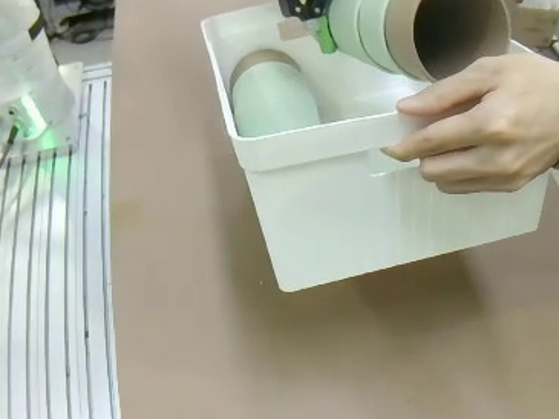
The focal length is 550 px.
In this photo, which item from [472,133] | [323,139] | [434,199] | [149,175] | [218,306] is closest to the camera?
[472,133]

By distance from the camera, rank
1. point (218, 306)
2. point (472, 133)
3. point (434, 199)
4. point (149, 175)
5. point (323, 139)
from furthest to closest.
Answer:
point (149, 175)
point (218, 306)
point (434, 199)
point (323, 139)
point (472, 133)

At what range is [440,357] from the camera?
56.0 cm

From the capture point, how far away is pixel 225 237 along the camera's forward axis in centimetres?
65.5

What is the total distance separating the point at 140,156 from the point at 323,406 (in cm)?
41.5

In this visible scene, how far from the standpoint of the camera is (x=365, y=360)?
559mm

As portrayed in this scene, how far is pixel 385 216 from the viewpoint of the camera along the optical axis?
437 millimetres

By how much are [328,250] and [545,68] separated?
0.734ft

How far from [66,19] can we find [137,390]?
7.429 ft

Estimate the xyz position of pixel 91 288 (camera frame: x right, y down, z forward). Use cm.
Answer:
(-27.8, 11.1, 77.1)

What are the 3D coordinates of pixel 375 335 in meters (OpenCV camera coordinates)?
(0.104, 0.136, 0.577)

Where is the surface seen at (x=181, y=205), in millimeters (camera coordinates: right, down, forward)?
(-123, -6, 684)

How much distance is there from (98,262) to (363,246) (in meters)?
0.489

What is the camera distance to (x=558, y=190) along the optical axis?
700 millimetres

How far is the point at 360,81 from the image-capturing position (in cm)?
63.3

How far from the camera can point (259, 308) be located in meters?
0.597

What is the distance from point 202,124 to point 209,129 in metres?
0.013

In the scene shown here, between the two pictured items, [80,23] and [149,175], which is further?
[80,23]

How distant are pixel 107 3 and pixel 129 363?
2282 mm

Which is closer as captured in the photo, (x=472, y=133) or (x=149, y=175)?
(x=472, y=133)

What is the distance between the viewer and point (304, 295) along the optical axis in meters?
0.607

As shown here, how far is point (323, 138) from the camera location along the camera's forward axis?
38.2 cm

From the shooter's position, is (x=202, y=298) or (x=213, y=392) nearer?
(x=213, y=392)
